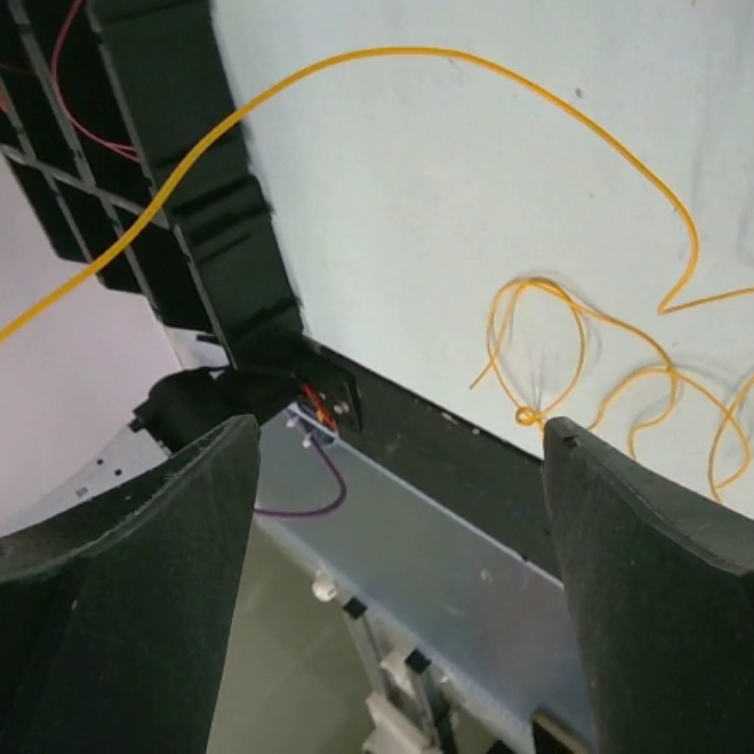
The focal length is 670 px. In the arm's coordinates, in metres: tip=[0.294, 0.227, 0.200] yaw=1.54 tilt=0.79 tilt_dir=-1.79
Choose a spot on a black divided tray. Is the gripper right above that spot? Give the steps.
Black divided tray: pixel (142, 79)
Going straight down, the gripper lands at: (751, 149)
Offset right in the picture ~ -0.333 m
Offset up in the picture ~ -0.043 m (measured in the arm's xy plane; from this camera angle, the point appears above the landing spot)
Picture right, in the arm's axes = (cos(yaw), sin(yaw)) = (cos(1.54), sin(1.54)) = (0.031, 1.000)
Picture up, in the arm's axes = (-sin(yaw), cos(yaw)) = (-1.000, 0.031)
Move = offset right * picture right + offset up * picture up = -0.333 * (0.031, 1.000) + (-0.043) * (-1.000, 0.031) = (0.033, -0.334) m
New position = tip + move = (0.294, 0.227) + (0.033, -0.334) = (0.327, -0.107) m
Length of the move = sqrt(0.033**2 + (-0.334)**2) = 0.336 m
Lined up (within 0.02 m)? 0.336 >= 0.02, so no
